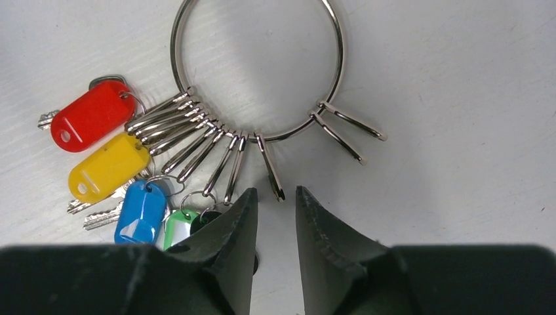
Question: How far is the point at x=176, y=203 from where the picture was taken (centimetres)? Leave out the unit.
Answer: 15.6

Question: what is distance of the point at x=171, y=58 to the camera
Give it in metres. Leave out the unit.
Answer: 0.137

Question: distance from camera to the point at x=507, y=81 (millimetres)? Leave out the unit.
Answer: 138

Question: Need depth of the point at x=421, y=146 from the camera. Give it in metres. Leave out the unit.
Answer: 0.146

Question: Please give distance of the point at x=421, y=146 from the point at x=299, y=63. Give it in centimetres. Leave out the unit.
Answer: 7.6

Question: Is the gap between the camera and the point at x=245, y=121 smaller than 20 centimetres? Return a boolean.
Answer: True

